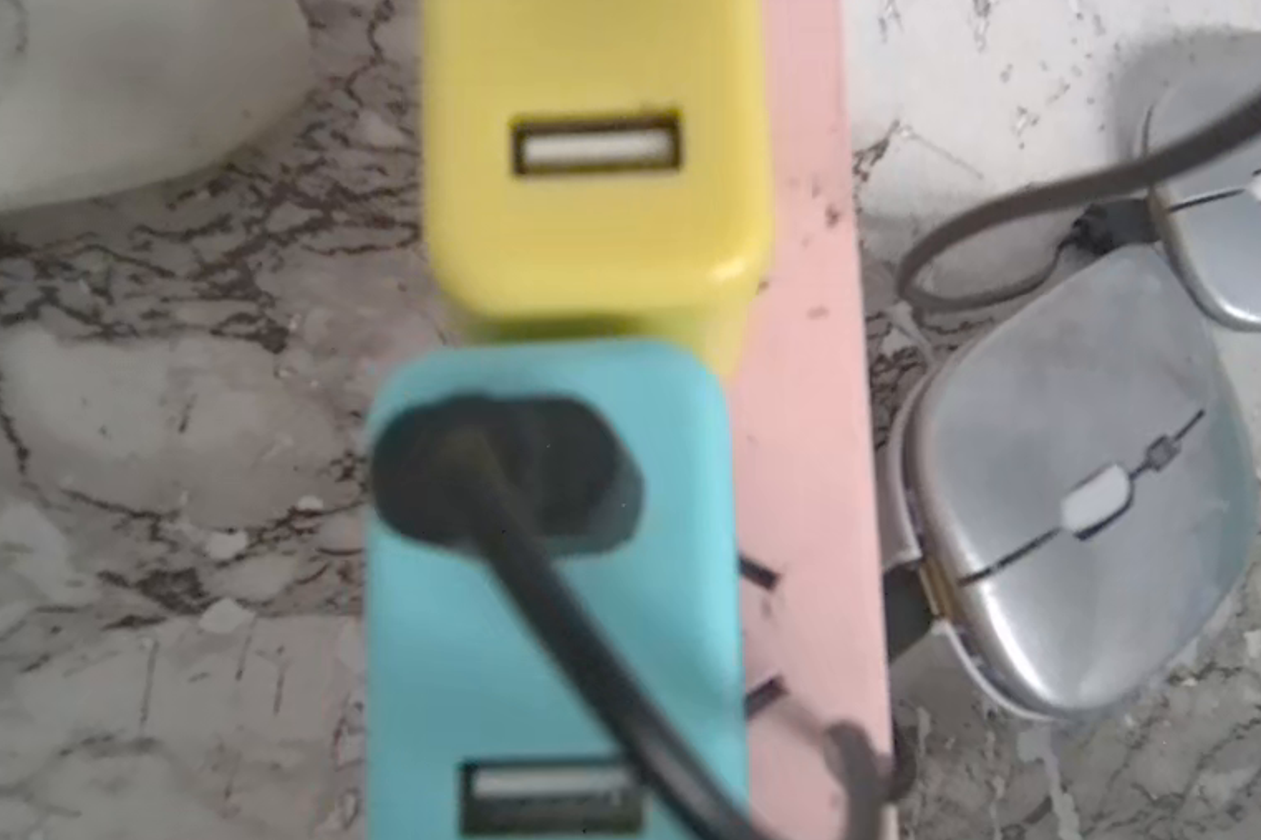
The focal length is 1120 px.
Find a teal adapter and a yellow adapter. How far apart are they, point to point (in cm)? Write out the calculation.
Teal adapter: pixel (458, 676), depth ≈ 7.2 cm
Yellow adapter: pixel (599, 38), depth ≈ 7.9 cm
Gap in the image plane ≈ 4.2 cm
Depth gap = 7.9 - 7.2 = 0.7 cm
Total distance = √(gap in the image plane² + depth gap²) = √(4.2² + 0.7²) = 4.3 cm
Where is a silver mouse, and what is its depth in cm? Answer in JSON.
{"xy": [1096, 416], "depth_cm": 18.1}
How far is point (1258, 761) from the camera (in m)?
0.23
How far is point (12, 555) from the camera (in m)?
0.13
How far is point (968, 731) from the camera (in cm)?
19.5
